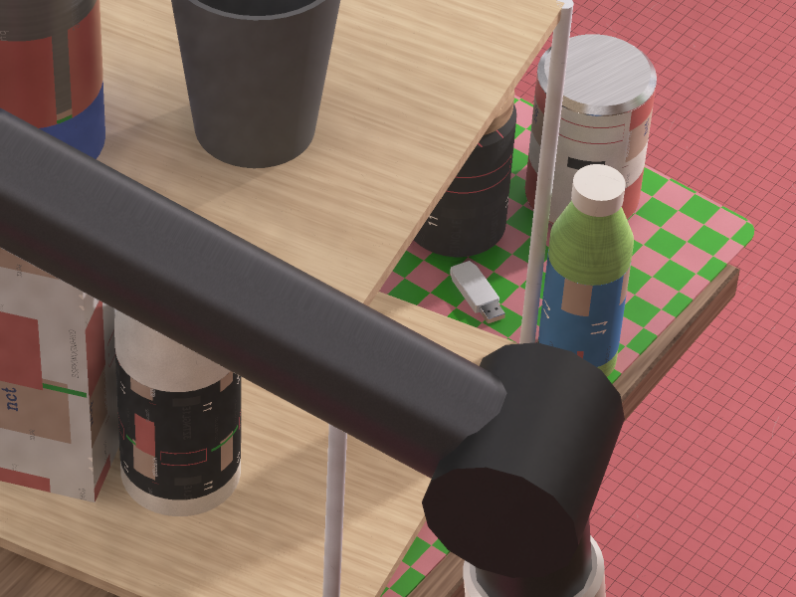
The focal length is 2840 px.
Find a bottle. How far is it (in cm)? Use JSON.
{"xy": [174, 423], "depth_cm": 156.6}
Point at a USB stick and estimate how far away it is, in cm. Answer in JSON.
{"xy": [477, 291], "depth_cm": 176.0}
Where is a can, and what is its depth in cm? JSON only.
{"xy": [596, 116], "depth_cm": 173.0}
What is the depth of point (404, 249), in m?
1.404
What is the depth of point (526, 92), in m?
2.878
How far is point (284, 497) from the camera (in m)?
1.639
